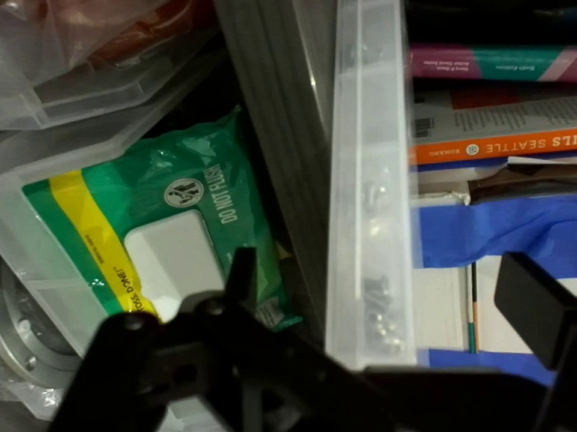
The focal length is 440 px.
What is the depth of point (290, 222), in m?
0.18
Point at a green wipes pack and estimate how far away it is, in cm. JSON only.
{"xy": [179, 197], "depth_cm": 33.6}
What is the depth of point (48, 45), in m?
0.25
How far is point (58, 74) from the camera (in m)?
0.26
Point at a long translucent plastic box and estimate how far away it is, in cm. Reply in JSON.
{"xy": [370, 180], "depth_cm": 14.0}
